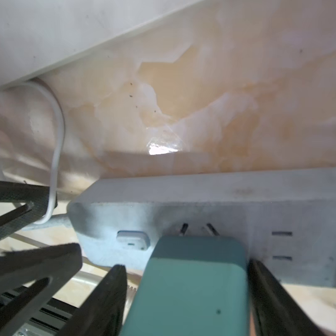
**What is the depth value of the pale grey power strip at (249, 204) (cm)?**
8.5 cm

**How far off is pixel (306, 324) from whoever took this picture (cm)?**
5.9 cm

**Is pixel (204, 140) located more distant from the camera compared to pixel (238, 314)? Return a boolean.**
true

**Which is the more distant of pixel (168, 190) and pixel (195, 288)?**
pixel (168, 190)

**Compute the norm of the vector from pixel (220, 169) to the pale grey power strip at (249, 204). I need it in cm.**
3.1 cm

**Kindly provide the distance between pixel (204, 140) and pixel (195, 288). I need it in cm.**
6.3 cm

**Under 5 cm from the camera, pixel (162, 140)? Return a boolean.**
false

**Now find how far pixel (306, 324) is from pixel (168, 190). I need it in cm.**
7.0 cm

